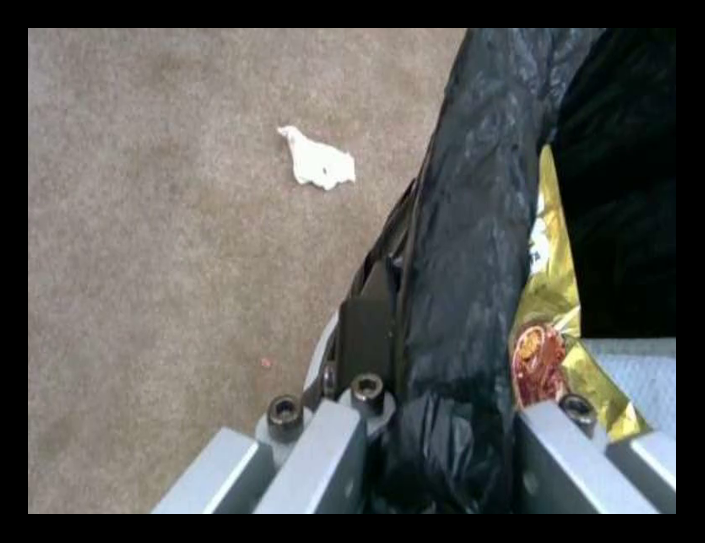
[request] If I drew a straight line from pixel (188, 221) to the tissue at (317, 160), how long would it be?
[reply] 20.1 cm
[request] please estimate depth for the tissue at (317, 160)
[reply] 63.5 cm
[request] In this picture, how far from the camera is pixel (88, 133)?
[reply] 54.9 cm
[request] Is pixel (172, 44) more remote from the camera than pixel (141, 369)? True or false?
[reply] true
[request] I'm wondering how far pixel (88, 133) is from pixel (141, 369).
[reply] 25.8 cm
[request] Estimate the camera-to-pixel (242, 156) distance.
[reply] 61.1 cm
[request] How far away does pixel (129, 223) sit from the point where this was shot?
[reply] 52.1 cm
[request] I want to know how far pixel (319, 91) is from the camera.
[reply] 70.8 cm
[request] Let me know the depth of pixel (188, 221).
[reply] 54.7 cm
